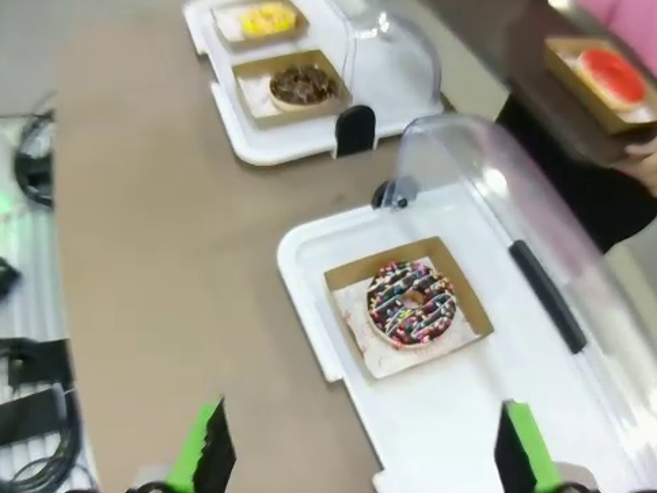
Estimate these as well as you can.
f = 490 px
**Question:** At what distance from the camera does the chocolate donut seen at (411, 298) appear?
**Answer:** 50.8 cm

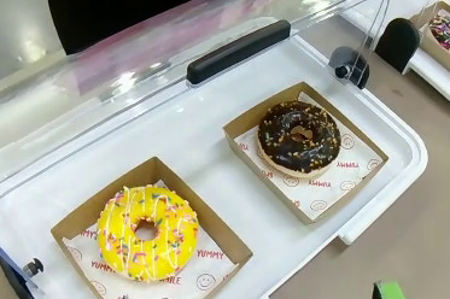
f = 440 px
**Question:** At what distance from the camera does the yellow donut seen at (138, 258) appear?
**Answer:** 37.7 cm

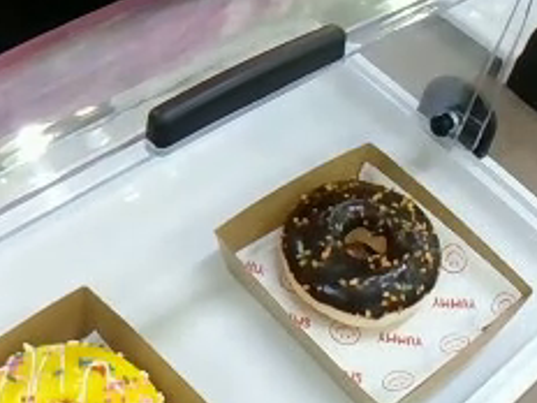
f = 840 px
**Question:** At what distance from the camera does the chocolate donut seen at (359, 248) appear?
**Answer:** 47.7 cm

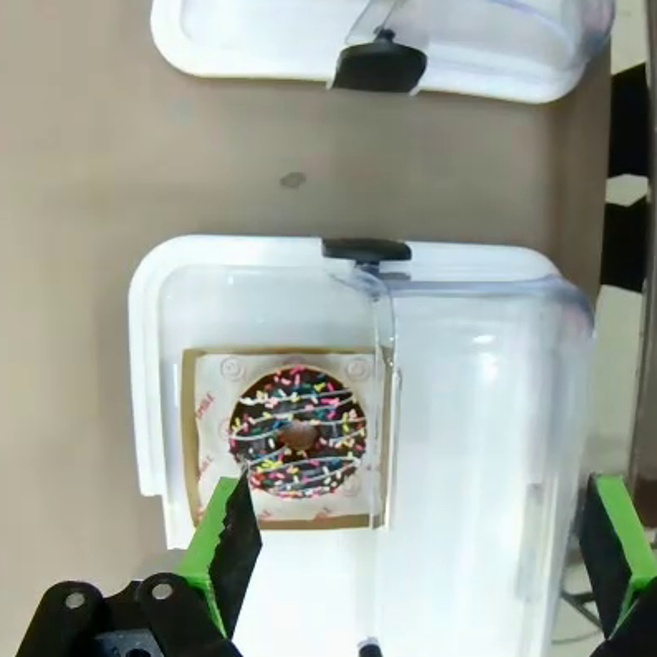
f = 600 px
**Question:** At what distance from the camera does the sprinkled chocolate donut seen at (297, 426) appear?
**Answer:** 38.9 cm

